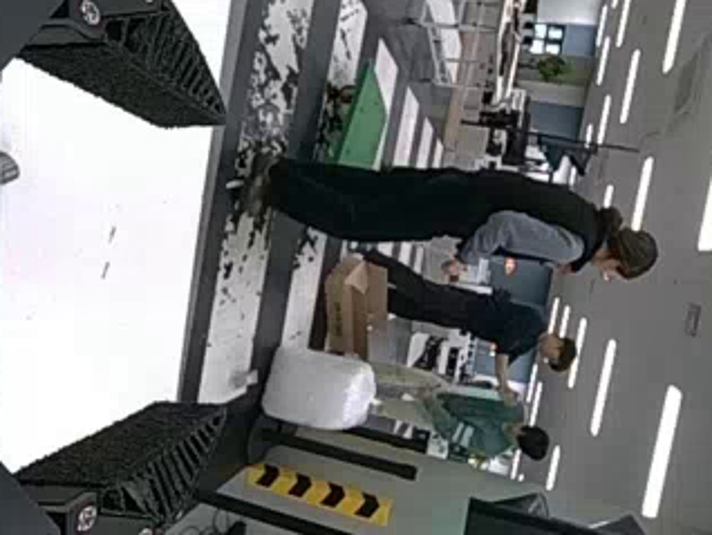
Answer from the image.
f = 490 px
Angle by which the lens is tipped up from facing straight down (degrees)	74
